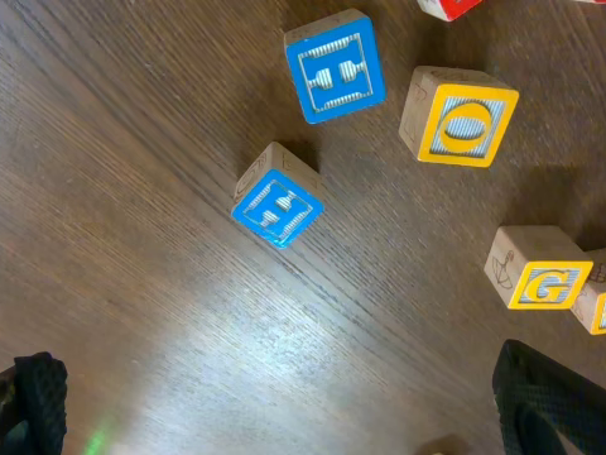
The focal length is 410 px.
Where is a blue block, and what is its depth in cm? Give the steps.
Position in the image: (279, 209)
Endpoints: (252, 190), (304, 231)
Size in pixels = sqrt((304 - 252)^2 + (231 - 190)^2) = 66 px
Real size: about 2.9 cm
Distance = focal length * real size / size in pixels = 410 * 2.9 / 66 = 18.0 cm
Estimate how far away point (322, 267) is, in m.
0.231
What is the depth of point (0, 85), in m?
0.181
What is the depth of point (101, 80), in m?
0.178
